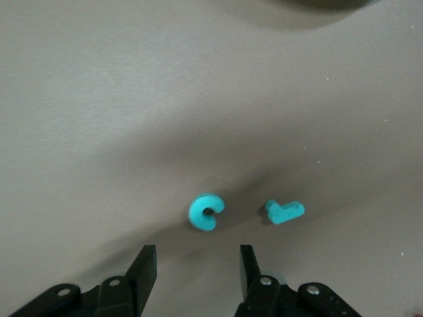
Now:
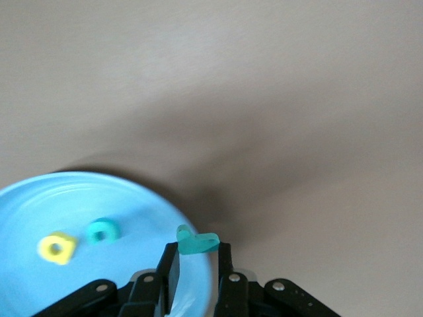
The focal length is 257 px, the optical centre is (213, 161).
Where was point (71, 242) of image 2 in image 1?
out of view
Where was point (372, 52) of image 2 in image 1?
[91, 104]
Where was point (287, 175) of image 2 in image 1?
[14, 258]
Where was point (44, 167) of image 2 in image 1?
out of view
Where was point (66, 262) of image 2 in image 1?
out of view
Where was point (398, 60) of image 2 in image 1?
[129, 112]
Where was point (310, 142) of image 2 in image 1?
[36, 215]
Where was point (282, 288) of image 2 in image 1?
on the gripper
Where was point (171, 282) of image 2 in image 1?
on the gripper
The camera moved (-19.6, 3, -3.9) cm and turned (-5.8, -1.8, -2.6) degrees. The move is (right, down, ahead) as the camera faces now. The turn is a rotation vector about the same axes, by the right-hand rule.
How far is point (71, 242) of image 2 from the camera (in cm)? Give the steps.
In image 1: out of view, so can't triangulate
Estimated depth ≈ 21.0 cm
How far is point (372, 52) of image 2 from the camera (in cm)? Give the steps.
In image 1: (91, 104)
Lens distortion: small
With the camera's turn undone = (91, 104) rotated by (5.8, 1.8, 2.6) degrees = (101, 72)
Parallax in x = 101 − 372 = -271 px
Pixels from centre = 101 − 213 = -112 px
Depth = (focal length × move right − pixels from centre × move ahead) / parallax = (257 × (-19.6) − (-112) × (-3.9)) / (-271) = (-5037.2 − 436.8) / (-271) = -5474 / (-271) = 20.2 cm
